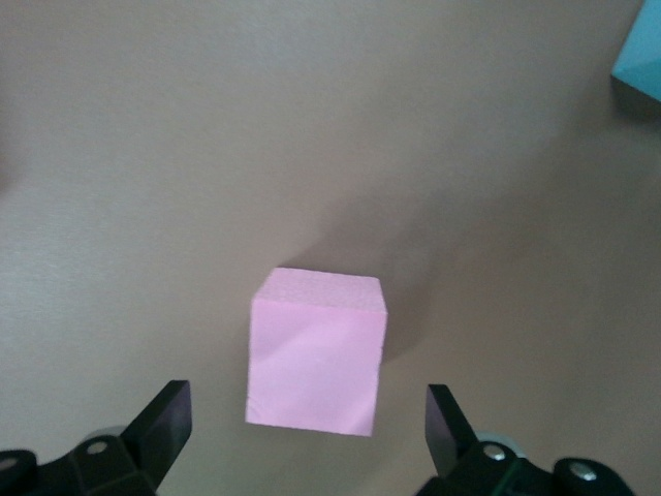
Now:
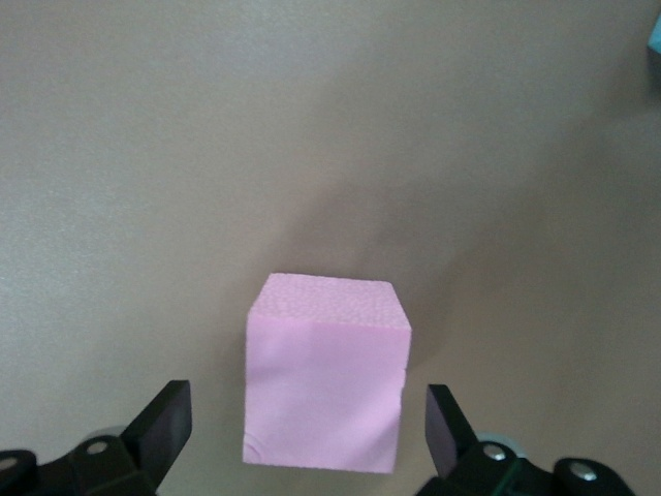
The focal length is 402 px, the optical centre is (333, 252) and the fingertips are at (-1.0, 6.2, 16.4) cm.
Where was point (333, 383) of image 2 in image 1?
[321, 357]
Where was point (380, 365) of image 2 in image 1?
[360, 343]
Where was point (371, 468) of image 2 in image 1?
[352, 431]
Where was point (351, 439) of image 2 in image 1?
[335, 404]
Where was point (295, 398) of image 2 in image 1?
[290, 369]
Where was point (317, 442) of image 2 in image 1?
[307, 406]
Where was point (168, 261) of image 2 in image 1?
[189, 255]
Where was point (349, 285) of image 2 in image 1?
[341, 279]
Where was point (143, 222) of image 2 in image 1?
[168, 221]
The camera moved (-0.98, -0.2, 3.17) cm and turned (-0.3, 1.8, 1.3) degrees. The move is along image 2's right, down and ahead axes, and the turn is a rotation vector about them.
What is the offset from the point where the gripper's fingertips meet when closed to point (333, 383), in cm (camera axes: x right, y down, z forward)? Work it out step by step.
Same point in image 1: (321, 357)
Lens distortion: small
Without the rotation = (321, 357) rotated by (0.3, -1.8, -1.3) degrees = (311, 355)
Parallax in y = 355 - 383 = -28 px
Pixels from centre = 355 - 252 = 103 px
Depth = (focal length · move down - pixels from centre · move ahead) / parallax = (402 · (-0.2) - 103 · 3.17) / (-28) = (-80.4 - 326.51) / (-28) = -406.91 / (-28) = 14.5 cm
Right of the camera = (x - centre x) · depth / focal length = (333 - 333) · 14.5 / 402 = 0.0 cm
Down from the camera = (y - centre y) · depth / focal length = (383 - 252) · 14.5 / 402 = 4.7 cm
Offset = (right, down, depth) - fingertips = (0.0, 4.7, 14.5) - (-1.0, 6.2, 16.4) = (1.0, -1.5, -1.9) cm
If I closed now, would that point be between the fingertips? maybe
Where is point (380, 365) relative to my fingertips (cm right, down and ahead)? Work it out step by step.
Same point in image 1: (360, 343)
Lens distortion: small
Without the rotation = (360, 343) rotated by (0.3, -1.8, -1.3) degrees = (349, 340)
Parallax in x = 349 - 380 = -31 px
Pixels from centre = 349 - 333 = 16 px
Depth = (focal length · move right - pixels from centre · move ahead) / parallax = (402 · (-0.98) - 16 · 3.17) / (-31) = (-393.96 - 50.72) / (-31) = -444.68 / (-31) = 14.3 cm
Right of the camera = (x - centre x) · depth / focal length = (380 - 333) · 14.3 / 402 = 1.7 cm
Down from the camera = (y - centre y) · depth / focal length = (365 - 252) · 14.3 / 402 = 4.0 cm
Offset = (right, down, depth) - fingertips = (1.7, 4.0, 14.3) - (-1.0, 6.2, 16.4) = (2.7, -2.2, -2.1) cm
If I closed now, would that point be between the fingertips? no
